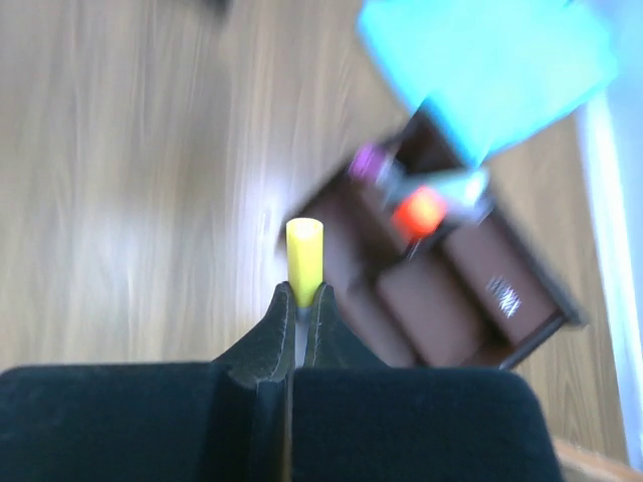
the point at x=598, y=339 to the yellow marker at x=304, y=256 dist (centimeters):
45.3
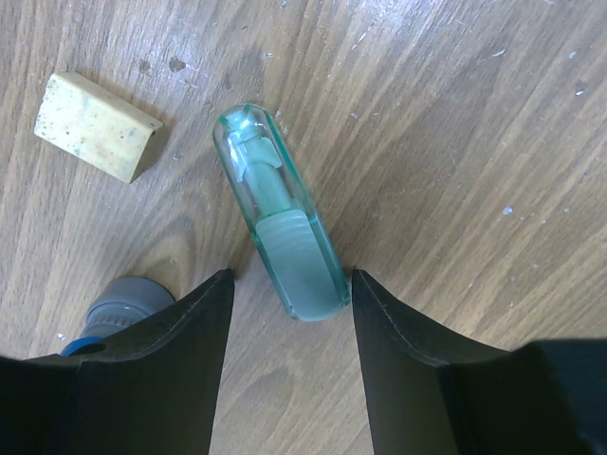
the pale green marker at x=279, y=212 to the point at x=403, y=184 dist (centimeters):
4.7
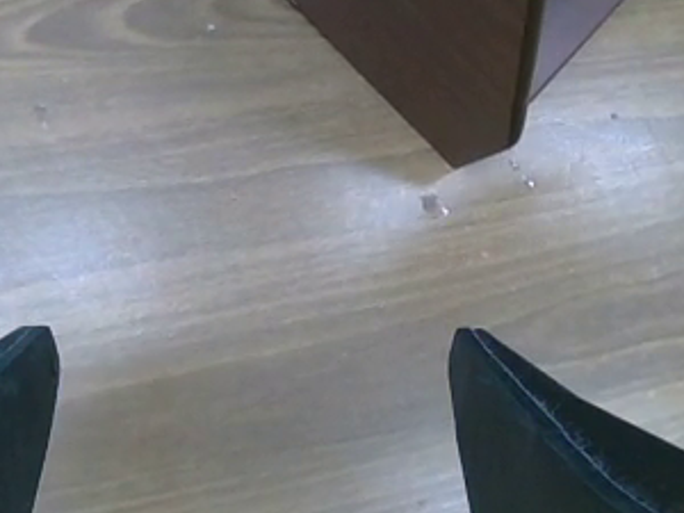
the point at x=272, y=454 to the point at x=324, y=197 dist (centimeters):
9.7
